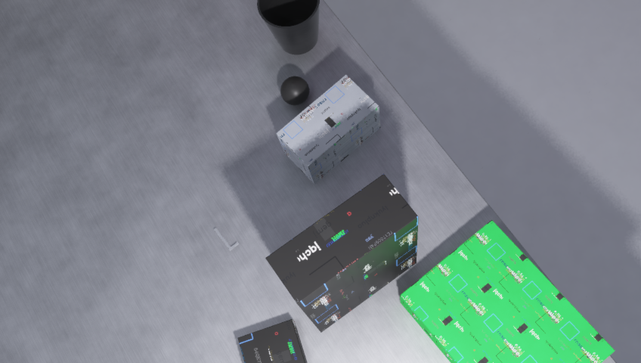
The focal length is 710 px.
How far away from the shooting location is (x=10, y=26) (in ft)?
3.831

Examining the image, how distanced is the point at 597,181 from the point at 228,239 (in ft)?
4.142

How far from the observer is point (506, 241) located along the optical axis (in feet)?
2.948

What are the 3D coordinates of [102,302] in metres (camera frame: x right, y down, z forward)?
(-0.304, 0.168, 0.990)

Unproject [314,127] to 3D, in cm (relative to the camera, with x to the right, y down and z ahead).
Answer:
(-0.9, -7.3, 96.1)

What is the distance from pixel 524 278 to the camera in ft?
2.888

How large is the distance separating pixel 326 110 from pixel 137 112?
31.2 cm

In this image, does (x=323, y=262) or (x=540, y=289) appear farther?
(x=540, y=289)

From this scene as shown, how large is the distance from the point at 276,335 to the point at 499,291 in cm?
28.8

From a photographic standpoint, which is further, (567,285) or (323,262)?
(567,285)

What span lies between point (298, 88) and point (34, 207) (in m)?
0.429

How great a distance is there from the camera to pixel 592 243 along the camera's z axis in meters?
1.853

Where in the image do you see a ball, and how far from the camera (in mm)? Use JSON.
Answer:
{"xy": [295, 90], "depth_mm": 1021}

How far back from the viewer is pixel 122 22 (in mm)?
1145

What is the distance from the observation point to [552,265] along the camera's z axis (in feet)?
6.056

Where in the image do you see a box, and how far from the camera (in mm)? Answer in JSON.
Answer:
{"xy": [349, 253], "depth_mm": 750}

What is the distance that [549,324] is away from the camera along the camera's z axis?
33.81 inches

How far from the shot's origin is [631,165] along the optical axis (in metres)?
1.911

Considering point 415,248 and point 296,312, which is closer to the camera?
point 415,248
